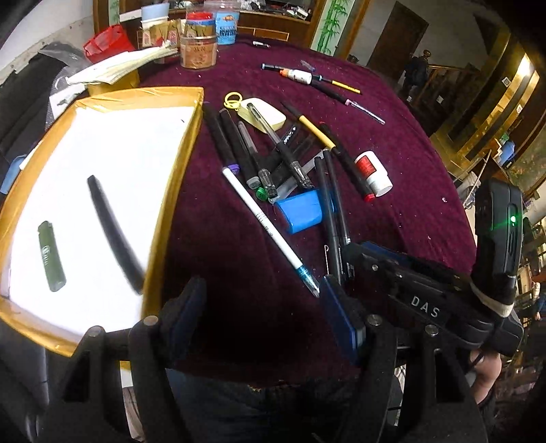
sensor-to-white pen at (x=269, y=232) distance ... 0.189 meters.
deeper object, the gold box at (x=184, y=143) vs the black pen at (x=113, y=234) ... The gold box.
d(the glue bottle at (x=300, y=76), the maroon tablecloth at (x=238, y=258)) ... 0.403 meters.
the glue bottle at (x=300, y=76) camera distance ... 0.361 meters.
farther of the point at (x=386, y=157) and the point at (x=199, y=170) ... The point at (x=386, y=157).
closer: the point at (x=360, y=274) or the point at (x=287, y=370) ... The point at (x=287, y=370).
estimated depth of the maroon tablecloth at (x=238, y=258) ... 0.179 meters.
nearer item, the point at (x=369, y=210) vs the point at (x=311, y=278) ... The point at (x=311, y=278).
